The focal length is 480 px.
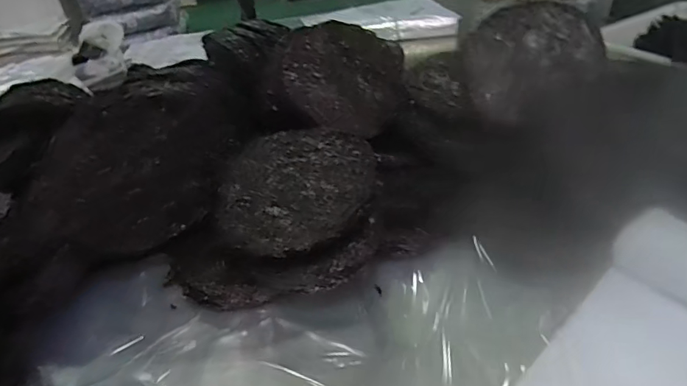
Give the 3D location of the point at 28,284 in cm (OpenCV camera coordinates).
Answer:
(-38.8, 11.3, 59.1)

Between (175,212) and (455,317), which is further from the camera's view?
(175,212)

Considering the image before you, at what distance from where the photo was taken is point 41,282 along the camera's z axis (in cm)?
60.3

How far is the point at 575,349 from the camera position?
0.52m

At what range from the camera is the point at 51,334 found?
0.59m

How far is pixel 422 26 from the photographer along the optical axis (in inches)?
55.87

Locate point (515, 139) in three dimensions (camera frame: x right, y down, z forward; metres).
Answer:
(0.258, -0.080, 0.720)

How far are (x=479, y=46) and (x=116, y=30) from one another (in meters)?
0.97

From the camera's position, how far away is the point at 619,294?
21.90 inches

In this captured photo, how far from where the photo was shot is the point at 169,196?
0.68 metres

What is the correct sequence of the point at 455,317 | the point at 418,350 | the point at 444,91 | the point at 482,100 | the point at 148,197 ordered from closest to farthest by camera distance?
1. the point at 418,350
2. the point at 455,317
3. the point at 148,197
4. the point at 482,100
5. the point at 444,91

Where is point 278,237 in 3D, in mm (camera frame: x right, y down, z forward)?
(-76, 51, 558)

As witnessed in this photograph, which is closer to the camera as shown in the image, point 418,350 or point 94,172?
point 418,350

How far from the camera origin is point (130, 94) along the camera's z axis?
0.68 metres

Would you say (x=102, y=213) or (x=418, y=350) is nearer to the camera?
(x=418, y=350)

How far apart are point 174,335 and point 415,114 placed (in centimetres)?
46.9

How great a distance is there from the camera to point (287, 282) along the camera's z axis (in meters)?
0.61

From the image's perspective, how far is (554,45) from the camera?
2.372 feet

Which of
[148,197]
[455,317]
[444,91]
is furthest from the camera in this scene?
[444,91]

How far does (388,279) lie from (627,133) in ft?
1.29

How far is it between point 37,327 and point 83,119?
0.27 metres

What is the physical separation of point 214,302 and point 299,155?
0.22 m

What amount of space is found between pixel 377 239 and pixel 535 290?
20.8cm
